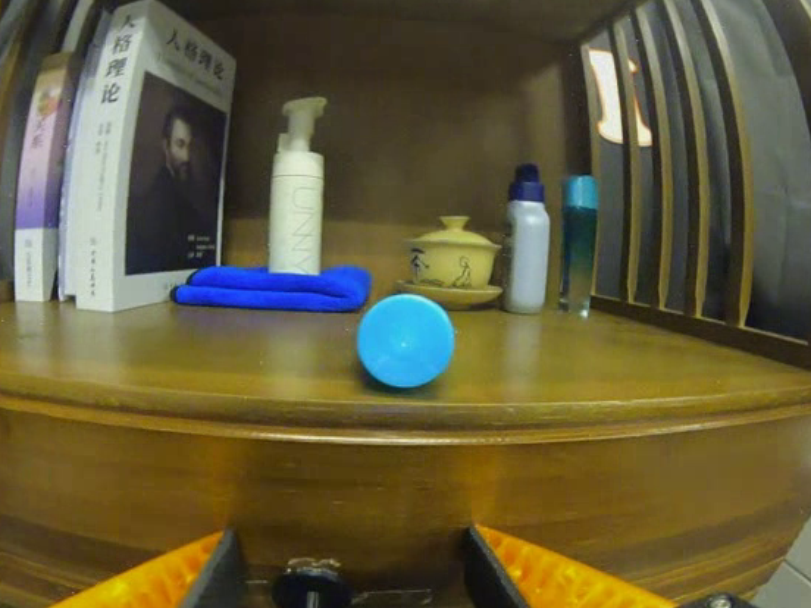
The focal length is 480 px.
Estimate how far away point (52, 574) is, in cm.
14.7
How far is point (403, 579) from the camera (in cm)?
14.3
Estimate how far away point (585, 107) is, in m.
0.442
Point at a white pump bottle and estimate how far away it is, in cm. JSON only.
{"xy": [294, 228], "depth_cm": 38.2}
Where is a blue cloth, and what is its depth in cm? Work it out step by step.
Pixel: (222, 287)
Edges: (175, 289), (369, 289)
Apparent span = 369 - 175 = 194 px
True span ~ 14.1 cm
Depth = focal length * true span / apparent span = 480 * 14.1 / 194 = 34.9 cm
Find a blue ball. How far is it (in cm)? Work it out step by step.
Pixel: (406, 331)
Edges: (356, 340), (454, 340)
Apparent span = 454 - 356 = 98 px
True span ~ 3.1 cm
Depth = focal length * true span / apparent span = 480 * 3.1 / 98 = 15.2 cm
